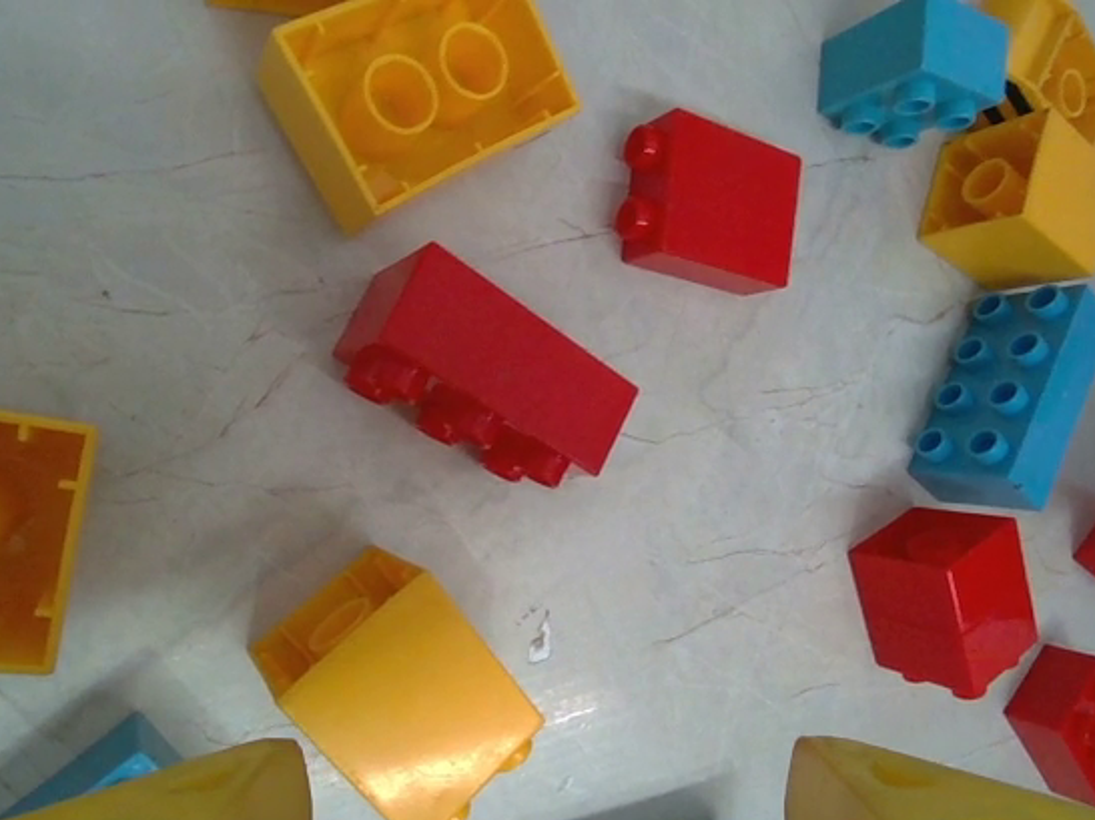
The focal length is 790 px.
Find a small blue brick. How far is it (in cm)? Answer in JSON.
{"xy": [995, 440], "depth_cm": 21.5}
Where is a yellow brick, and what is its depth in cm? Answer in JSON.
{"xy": [1021, 199], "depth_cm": 21.3}
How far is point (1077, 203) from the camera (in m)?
0.214
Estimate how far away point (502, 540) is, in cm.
17.3
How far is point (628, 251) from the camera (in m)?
0.180
